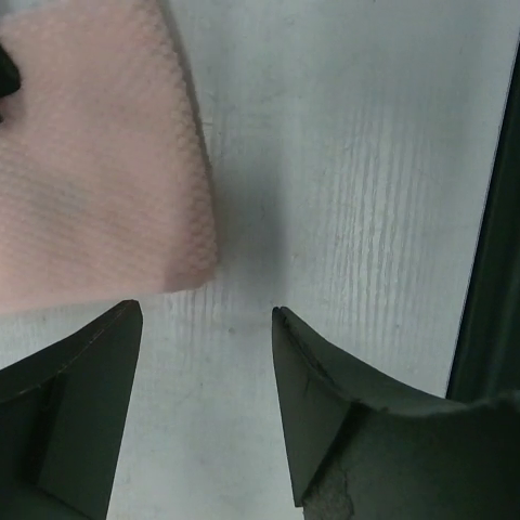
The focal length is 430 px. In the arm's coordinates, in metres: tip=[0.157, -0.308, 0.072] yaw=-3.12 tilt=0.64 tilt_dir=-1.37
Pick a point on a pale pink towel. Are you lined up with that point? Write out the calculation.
Pale pink towel: pixel (87, 192)
Where the gripper would land if lowered straight down: (226, 269)
Error right in the picture ~ -0.066 m
Error up in the picture ~ 0.036 m
Picture right, in the arm's axes = (cos(yaw), sin(yaw)) = (cos(-3.12), sin(-3.12)) = (-1.000, -0.022)
Picture up, in the arm's axes = (-sin(yaw), cos(yaw)) = (0.022, -1.000)
Move = error right * picture right + error up * picture up = -0.066 * (-1.000, -0.022) + 0.036 * (0.022, -1.000) = (0.067, -0.035) m
New position = tip + move = (0.157, -0.308) + (0.067, -0.035) = (0.224, -0.343) m
Length of the move = sqrt(0.067**2 + (-0.035)**2) = 0.076 m
Lined up (within 0.02 m)? 0.076 >= 0.02, so no
